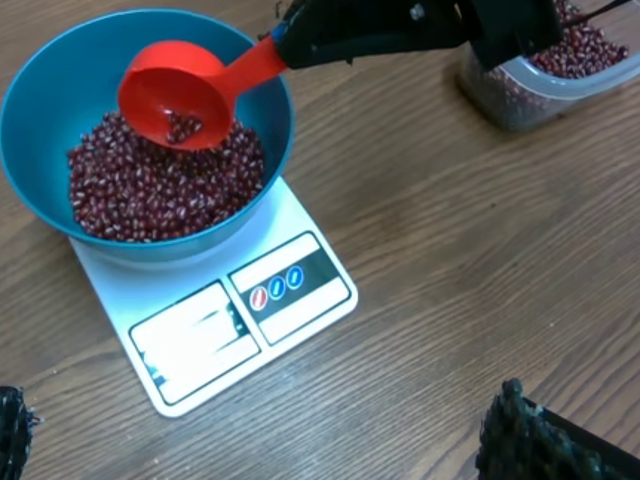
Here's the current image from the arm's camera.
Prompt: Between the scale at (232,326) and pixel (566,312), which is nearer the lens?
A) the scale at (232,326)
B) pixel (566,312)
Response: A

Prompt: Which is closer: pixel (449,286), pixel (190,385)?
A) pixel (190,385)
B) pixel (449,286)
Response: A

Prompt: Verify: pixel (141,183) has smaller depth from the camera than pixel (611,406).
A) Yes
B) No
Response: A

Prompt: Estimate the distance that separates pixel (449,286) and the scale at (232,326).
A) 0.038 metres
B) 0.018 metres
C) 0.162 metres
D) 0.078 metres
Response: C

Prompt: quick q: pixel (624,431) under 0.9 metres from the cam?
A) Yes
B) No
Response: A

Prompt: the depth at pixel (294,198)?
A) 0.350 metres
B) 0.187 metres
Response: A

